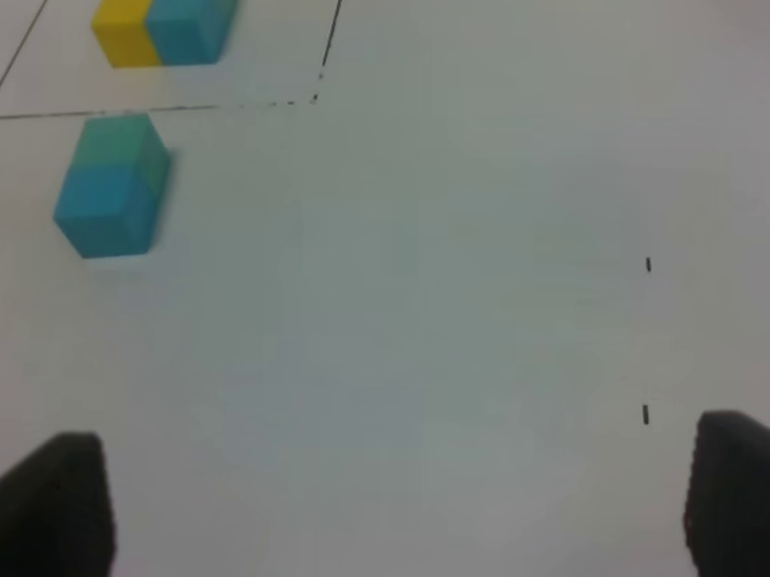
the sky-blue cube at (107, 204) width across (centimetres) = 6.0
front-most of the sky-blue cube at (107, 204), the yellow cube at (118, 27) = sky-blue cube
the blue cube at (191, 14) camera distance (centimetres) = 56.9
